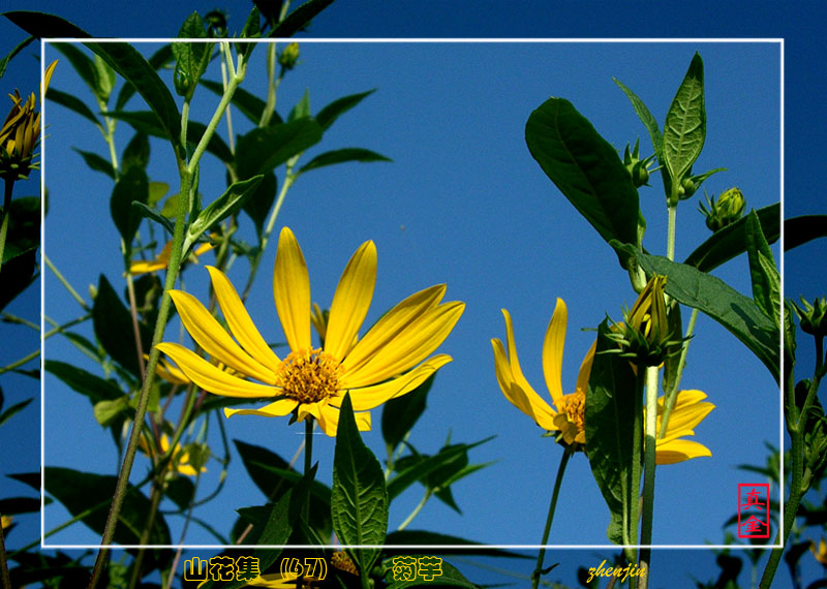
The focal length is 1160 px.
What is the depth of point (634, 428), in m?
0.31
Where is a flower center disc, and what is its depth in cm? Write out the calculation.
Location: (309, 375)
Opposite edges: (276, 376), (342, 371)
Span in pixels = sqrt((342 - 276)^2 + (376 - 371)^2) = 66 px
True span: about 1.9 cm
Distance = focal length * true span / span in pixels = 1160 * 1.9 / 66 = 33.4 cm
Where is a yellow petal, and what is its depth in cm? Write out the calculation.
Location: (213, 374)
Opposite edges: (156, 346), (278, 394)
Span in pixels = sqrt((278 - 156)^2 + (394 - 346)^2) = 131 px
True span: about 3.6 cm
Distance = focal length * true span / span in pixels = 1160 * 3.6 / 131 = 31.9 cm
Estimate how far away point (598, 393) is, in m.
0.31
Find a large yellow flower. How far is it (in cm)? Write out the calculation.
Location: (305, 362)
Opposite edges: (158, 347), (446, 337)
Span in pixels = sqrt((446 - 158)^2 + (347 - 337)^2) = 288 px
True span: about 8.1 cm
Distance = focal length * true span / span in pixels = 1160 * 8.1 / 288 = 32.6 cm
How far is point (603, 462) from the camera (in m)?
0.32
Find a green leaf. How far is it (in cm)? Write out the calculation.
Location: (611, 432)
Opposite edges: (605, 320), (617, 541)
Span in pixels = sqrt((617 - 605)^2 + (541 - 320)^2) = 221 px
True span: about 6.0 cm
Distance = focal length * true span / span in pixels = 1160 * 6.0 / 221 = 31.5 cm
